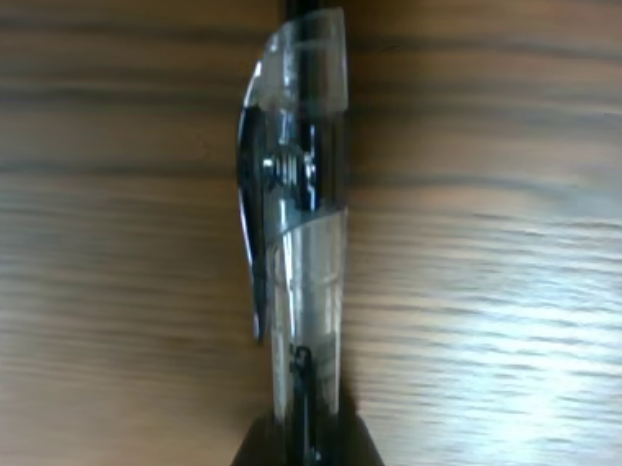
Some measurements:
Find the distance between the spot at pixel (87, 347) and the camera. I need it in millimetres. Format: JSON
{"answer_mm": 95}

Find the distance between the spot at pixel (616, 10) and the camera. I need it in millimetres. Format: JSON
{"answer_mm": 68}

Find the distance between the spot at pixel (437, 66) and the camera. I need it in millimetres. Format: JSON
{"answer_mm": 72}

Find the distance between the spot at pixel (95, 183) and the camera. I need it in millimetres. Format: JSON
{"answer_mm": 82}

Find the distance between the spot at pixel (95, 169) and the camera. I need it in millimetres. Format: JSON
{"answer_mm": 81}

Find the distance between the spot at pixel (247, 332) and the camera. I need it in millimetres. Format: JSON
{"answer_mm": 91}

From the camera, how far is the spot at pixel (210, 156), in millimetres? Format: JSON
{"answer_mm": 79}

